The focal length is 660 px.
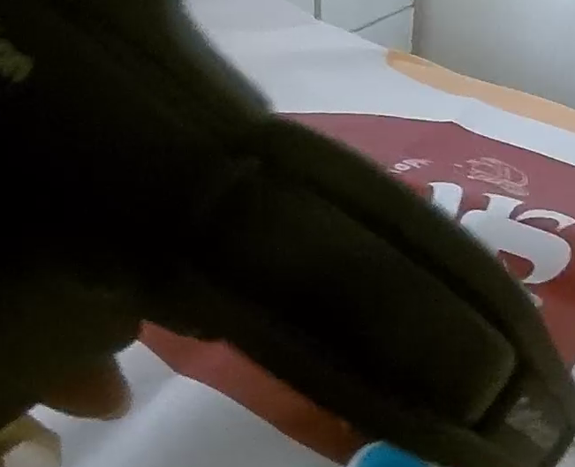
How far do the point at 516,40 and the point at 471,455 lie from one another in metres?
1.03

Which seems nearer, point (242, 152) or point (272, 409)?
point (242, 152)

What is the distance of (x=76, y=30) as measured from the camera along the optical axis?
50 mm

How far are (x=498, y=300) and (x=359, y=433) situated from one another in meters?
0.12

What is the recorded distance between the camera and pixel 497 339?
0.07 m

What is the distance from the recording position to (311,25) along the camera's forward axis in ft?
1.64

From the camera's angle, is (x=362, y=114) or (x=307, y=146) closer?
(x=307, y=146)

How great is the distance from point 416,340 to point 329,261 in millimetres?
12

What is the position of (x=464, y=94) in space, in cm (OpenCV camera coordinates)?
(10.4, -8.6, 38.2)

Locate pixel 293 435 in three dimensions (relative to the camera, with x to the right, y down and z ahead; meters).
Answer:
(0.001, 0.057, 0.181)

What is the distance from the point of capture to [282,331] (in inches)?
2.46

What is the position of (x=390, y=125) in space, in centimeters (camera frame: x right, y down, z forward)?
(5.3, -5.8, 34.1)

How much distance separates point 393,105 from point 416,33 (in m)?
0.78

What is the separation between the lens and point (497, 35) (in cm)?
99.3

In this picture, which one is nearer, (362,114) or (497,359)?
(497,359)

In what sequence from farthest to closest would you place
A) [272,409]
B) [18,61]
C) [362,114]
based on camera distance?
[362,114]
[272,409]
[18,61]

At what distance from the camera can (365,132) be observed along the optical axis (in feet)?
1.07

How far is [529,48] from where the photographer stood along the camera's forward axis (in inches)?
38.14

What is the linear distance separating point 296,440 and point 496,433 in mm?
117

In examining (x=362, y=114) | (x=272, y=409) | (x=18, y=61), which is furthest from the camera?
(x=362, y=114)

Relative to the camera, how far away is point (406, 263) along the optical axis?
0.204 ft

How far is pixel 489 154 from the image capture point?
31.5cm

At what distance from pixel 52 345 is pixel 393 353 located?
3.5cm
